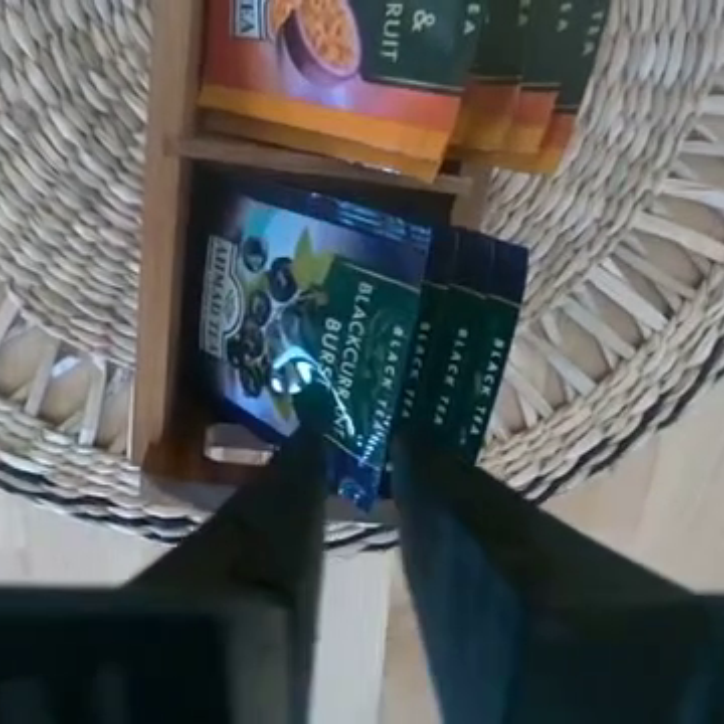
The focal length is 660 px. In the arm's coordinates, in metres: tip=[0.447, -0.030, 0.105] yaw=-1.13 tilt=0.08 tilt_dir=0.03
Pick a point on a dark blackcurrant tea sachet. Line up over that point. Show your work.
Dark blackcurrant tea sachet: at (290, 342)
Where the gripper would land: (333, 392)
Offset right in the picture ≈ -0.009 m
Offset up in the picture ≈ 0.009 m
Picture right, in the arm's axes = (cos(yaw), sin(yaw)) = (cos(-1.13), sin(-1.13)) = (0.427, -0.904)
Picture up, in the arm's axes = (-sin(yaw), cos(yaw)) = (0.904, 0.427)
Move = offset right × picture right + offset up × picture up = -0.009 × (0.427, -0.904) + 0.009 × (0.904, 0.427) = (0.004, 0.012) m
Target = tip + move = (0.447, -0.030) + (0.004, 0.012) = (0.451, -0.018) m
Distance to move = √(0.004² + 0.012²) = 0.013 m
Lined up before the move (within 0.02 m)? 0.013 < 0.02, so yes
